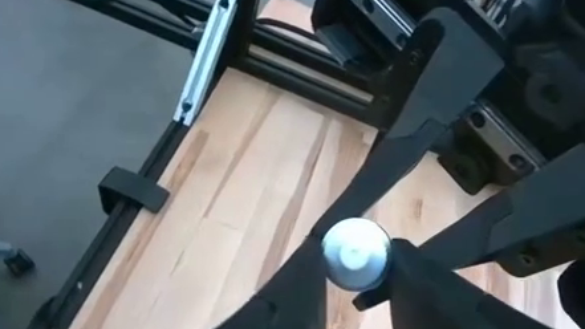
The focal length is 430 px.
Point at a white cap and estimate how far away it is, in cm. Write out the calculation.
Location: (356, 243)
Edges: (355, 218), (355, 291)
Apparent size = 291 − 218 = 73 px
Actual size ≈ 1.7 cm
Distance from the camera = focal length × actual size ÷ apparent size = 430 × 1.7 ÷ 73 = 10.0 cm
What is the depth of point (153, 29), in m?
0.523
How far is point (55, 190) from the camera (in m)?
1.228
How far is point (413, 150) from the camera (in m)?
0.128
